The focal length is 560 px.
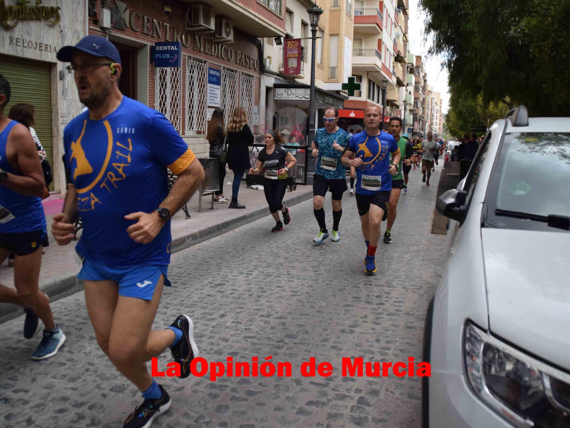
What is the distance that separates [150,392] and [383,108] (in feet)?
139

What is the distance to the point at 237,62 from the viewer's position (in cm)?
2002

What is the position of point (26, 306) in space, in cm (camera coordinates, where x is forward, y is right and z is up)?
(395, -180, -65)

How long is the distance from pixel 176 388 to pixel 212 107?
50.7 ft

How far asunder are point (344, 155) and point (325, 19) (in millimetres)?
26213

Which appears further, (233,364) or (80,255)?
(233,364)

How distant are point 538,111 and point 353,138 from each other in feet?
39.8

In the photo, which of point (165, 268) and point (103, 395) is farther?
point (103, 395)

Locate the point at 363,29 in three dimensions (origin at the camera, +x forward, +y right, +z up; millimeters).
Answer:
(43901, 6142, 14406)

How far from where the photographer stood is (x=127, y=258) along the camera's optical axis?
279 cm

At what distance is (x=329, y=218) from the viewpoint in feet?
35.5

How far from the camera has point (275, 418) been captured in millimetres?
3181

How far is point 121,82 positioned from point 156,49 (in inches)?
59.6

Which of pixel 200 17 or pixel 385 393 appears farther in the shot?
pixel 200 17

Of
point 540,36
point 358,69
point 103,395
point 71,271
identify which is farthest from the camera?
point 358,69

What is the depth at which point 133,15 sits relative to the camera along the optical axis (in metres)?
13.8

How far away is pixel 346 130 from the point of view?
133 feet

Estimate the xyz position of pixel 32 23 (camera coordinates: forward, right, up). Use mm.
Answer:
(10421, -4649, 3503)

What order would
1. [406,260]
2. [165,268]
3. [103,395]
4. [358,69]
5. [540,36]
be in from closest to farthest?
[165,268] < [103,395] < [406,260] < [540,36] < [358,69]

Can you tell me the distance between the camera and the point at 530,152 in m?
3.32

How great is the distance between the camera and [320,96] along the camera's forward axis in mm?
24781

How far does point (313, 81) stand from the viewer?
1790 cm

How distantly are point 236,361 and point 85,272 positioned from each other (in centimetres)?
147
